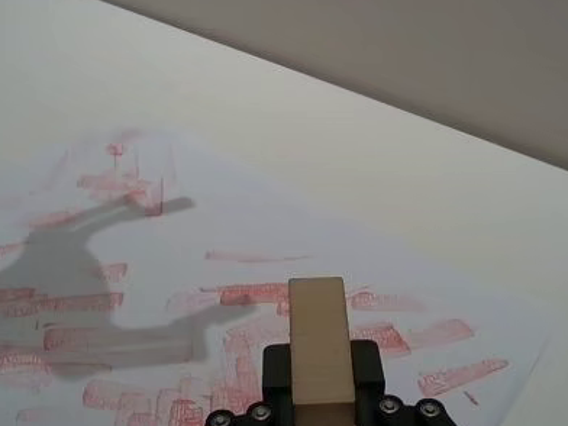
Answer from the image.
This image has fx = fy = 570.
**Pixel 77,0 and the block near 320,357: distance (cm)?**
~54.2cm

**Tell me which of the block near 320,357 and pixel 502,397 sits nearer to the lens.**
Looks like the block near 320,357.

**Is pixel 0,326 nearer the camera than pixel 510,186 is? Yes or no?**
yes

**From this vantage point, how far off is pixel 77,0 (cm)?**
58.3cm or so.

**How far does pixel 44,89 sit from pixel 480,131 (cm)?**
Somewhere around 31.9cm.

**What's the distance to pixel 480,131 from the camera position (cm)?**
40.2cm, roughly.

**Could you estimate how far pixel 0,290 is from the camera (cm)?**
26.6cm from the camera.

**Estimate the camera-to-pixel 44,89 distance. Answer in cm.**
It's roughly 42.4cm from the lens.

